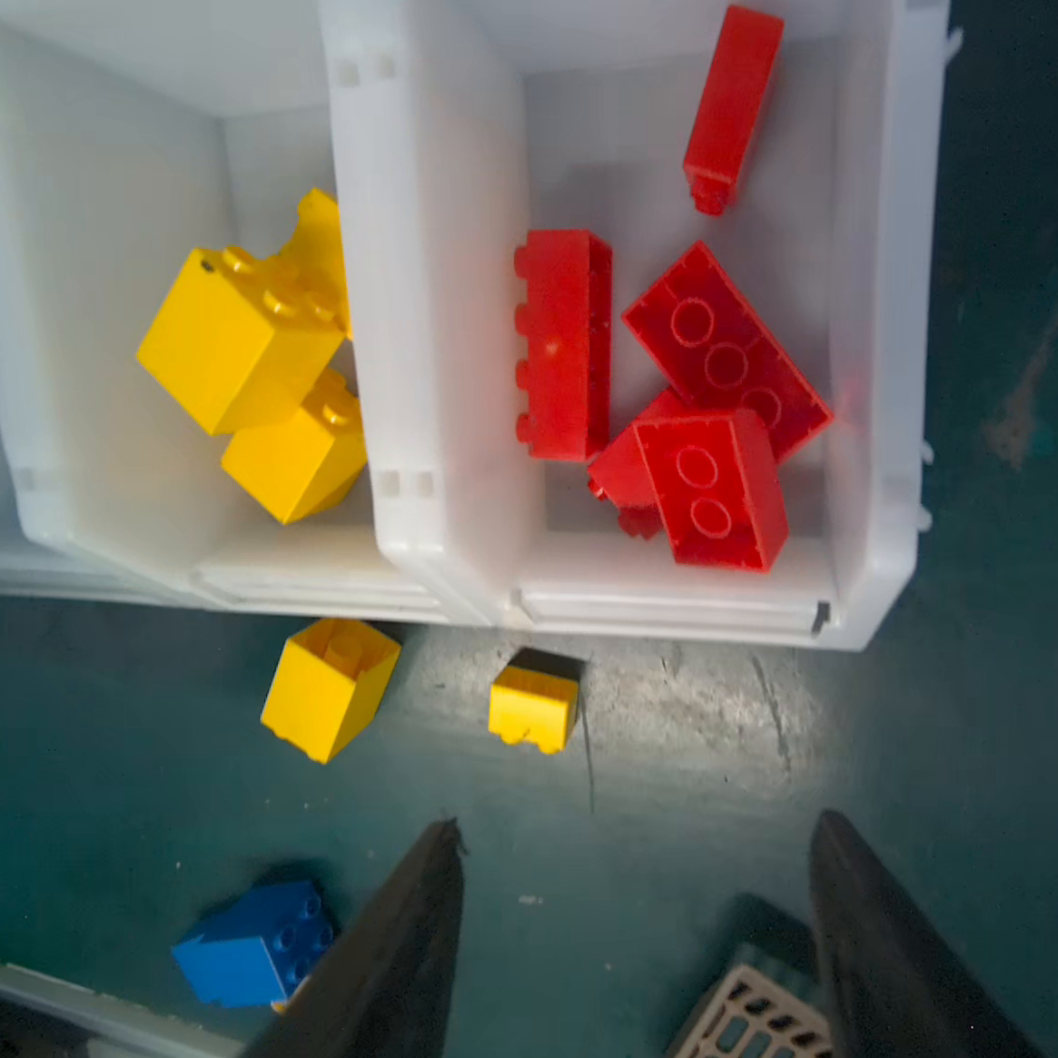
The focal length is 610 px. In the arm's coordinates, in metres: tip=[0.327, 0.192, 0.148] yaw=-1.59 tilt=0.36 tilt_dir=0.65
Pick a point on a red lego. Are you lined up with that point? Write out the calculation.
Red lego: pixel (567, 259)
Spot straight below the gripper: (689, 619)
Gap right in the image: about -0.037 m
Gap up in the image: about 0.101 m
Image right, in the arm's axes = (cos(yaw), sin(yaw)) = (cos(-1.59), sin(-1.59)) = (-0.019, -1.000)
Image up, in the arm's axes = (-sin(yaw), cos(yaw)) = (1.000, -0.019)
Move = gap right * image right + gap up * image up = -0.037 * (-0.019, -1.000) + 0.101 * (1.000, -0.019) = (0.102, 0.035) m
New position = tip + move = (0.327, 0.192) + (0.102, 0.035) = (0.429, 0.227) m
Length of the move = sqrt(0.102^2 + 0.035^2) = 0.108 m
Lined up (within 0.02 m)? 0.108 >= 0.02, so no
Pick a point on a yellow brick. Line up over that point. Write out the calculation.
Yellow brick: pixel (294, 463)
Spot straight below the gripper: (689, 619)
Gap right in the image: about -0.138 m
Gap up in the image: about 0.042 m
Image right, in the arm's axes = (cos(yaw), sin(yaw)) = (cos(-1.59), sin(-1.59)) = (-0.019, -1.000)
Image up, in the arm's axes = (-sin(yaw), cos(yaw)) = (1.000, -0.019)
Move = gap right * image right + gap up * image up = -0.138 * (-0.019, -1.000) + 0.042 * (1.000, -0.019) = (0.045, 0.137) m
New position = tip + move = (0.327, 0.192) + (0.045, 0.137) = (0.372, 0.329) m
Length of the move = sqrt(0.045^2 + 0.137^2) = 0.144 m
Lined up before the move (within 0.02 m)? 0.144 >= 0.02, so no
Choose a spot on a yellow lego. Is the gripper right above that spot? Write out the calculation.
Yellow lego: pixel (530, 697)
Spot straight below the gripper: (689, 619)
Gap right in the image: about -0.062 m
Gap up in the image: about -0.041 m
Image right, in the arm's axes = (cos(yaw), sin(yaw)) = (cos(-1.59), sin(-1.59)) = (-0.019, -1.000)
Image up, in the arm's axes = (-sin(yaw), cos(yaw)) = (1.000, -0.019)
Move = gap right * image right + gap up * image up = -0.062 * (-0.019, -1.000) + (-0.041) * (1.000, -0.019) = (-0.040, 0.063) m
New position = tip + move = (0.327, 0.192) + (-0.040, 0.063) = (0.287, 0.255) m
Length of the move = sqrt((-0.040)^2 + 0.063^2) = 0.075 m
Lined up (within 0.02 m)? 0.075 >= 0.02, so no
